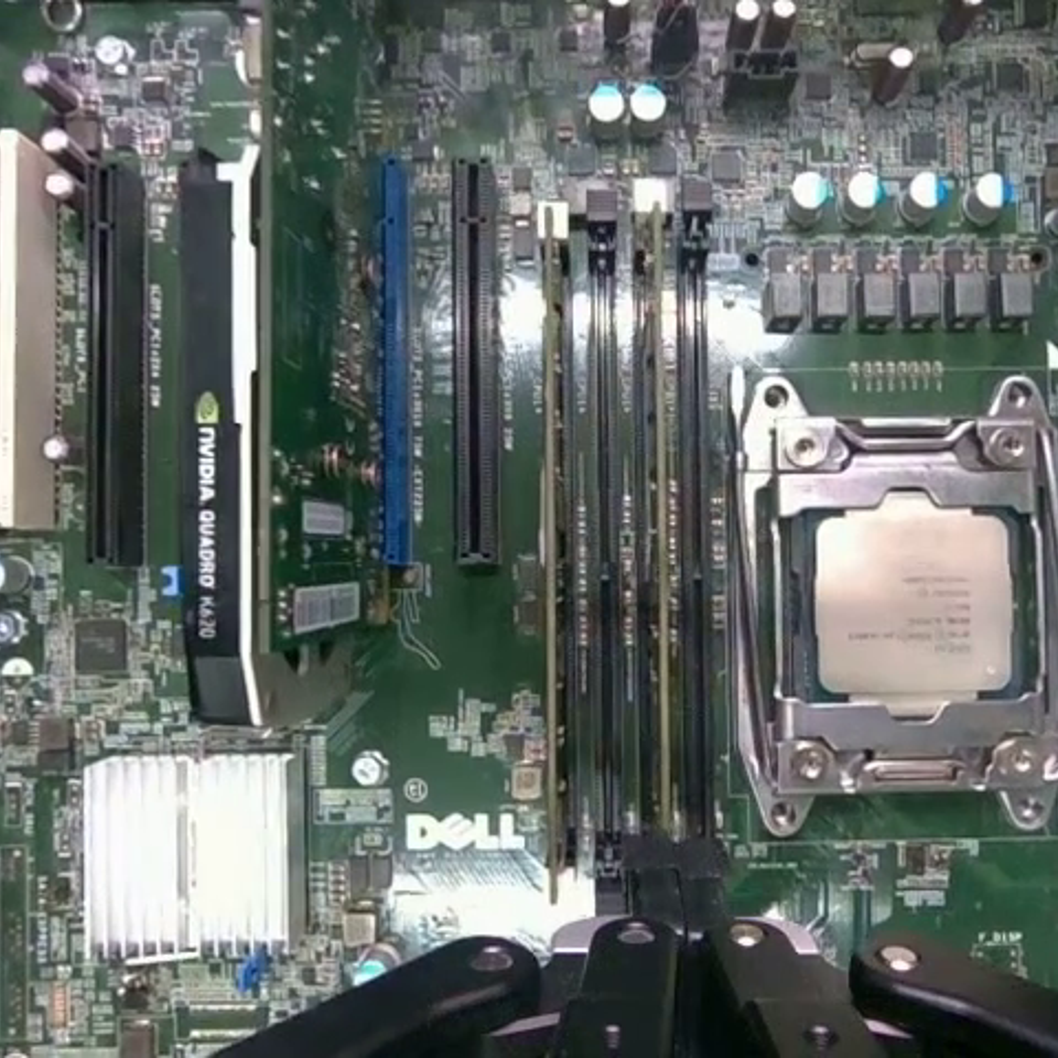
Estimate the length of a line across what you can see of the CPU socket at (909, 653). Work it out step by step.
True size ≈ 8.2 cm
Edges: (909, 419), (909, 790)
Size in pixels = 790 − 419 = 371 px
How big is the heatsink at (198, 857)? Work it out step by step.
True size ≈ 4.5 cm
Edges: (85, 860), (303, 856)
Size in pixels = √((303 − 85)² + (860 − 856)²) = 218 px
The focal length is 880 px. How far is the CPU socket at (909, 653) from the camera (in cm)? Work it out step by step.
Distance = focal length × true size / size in pixels = 880 × 8.2 / 371 = 19.5 cm
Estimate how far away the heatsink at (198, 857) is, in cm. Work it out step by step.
Distance = focal length × true size / size in pixels = 880 × 4.5 / 218 = 18.2 cm
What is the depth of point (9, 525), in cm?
18.3
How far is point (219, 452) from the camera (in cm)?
12.9
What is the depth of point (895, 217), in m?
0.201
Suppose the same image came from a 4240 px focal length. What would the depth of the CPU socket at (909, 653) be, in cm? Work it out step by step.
Distance = focal length × true size / size in pixels = 4240 × 8.2 / 371 = 93.7 cm
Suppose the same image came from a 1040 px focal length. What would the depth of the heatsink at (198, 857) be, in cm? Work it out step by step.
Distance = focal length × true size / size in pixels = 1040 × 4.5 / 218 = 21.5 cm
